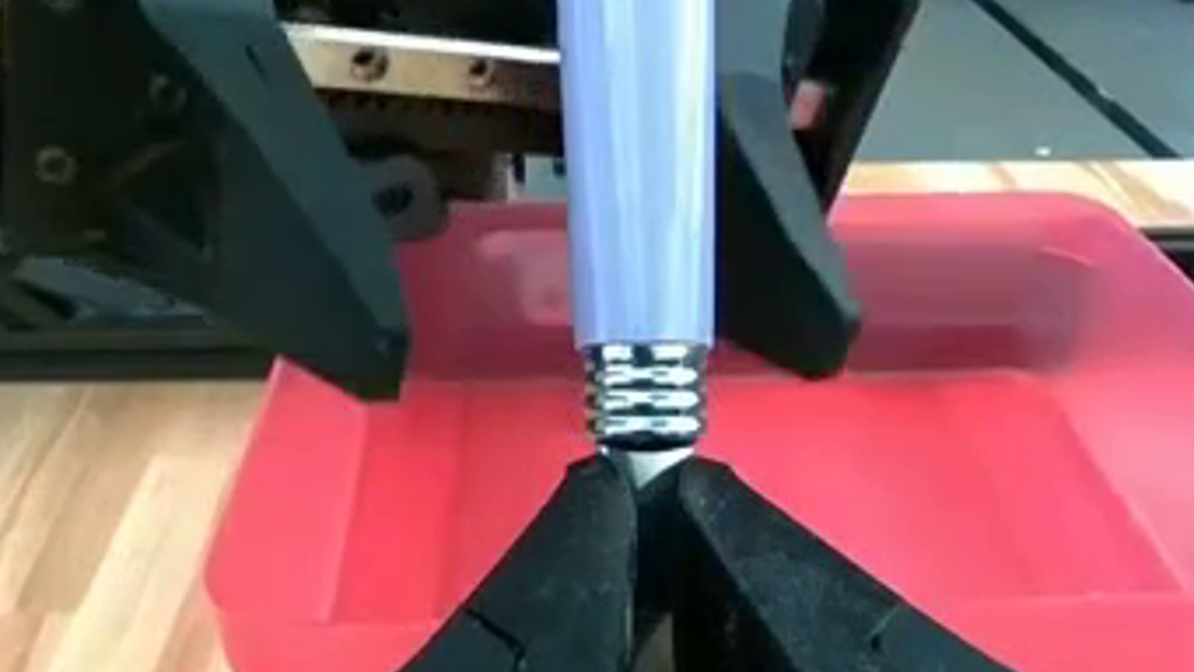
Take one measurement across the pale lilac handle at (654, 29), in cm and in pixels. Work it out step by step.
Actual size ≈ 1.4 cm
Edges: (561, 29), (712, 29)
Size in the image = 712 - 561 = 151 px
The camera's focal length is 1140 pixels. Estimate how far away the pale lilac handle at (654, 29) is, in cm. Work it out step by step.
Depth = focal length × actual size / size in the image = 1140 × 1.4 / 151 = 10.6 cm
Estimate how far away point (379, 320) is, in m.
0.114
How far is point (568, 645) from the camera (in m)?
0.070
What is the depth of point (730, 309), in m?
0.164
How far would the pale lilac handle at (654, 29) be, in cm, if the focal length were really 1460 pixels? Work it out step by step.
Depth = focal length × actual size / size in the image = 1460 × 1.4 / 151 = 13.5 cm
